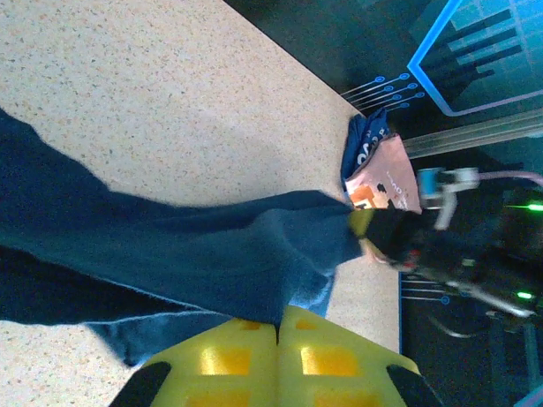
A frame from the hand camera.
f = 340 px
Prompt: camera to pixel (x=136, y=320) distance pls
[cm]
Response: 32.0 centimeters

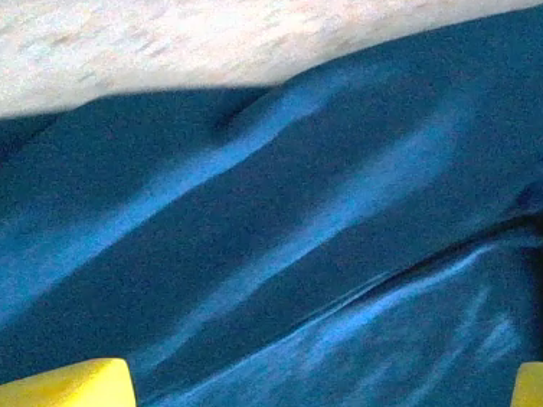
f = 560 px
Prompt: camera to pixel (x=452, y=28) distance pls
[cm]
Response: 23.9 centimeters

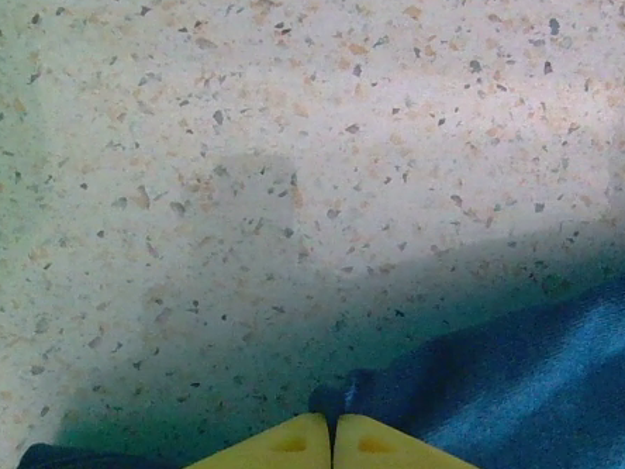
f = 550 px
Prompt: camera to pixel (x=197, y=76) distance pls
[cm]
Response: 14.4 centimeters

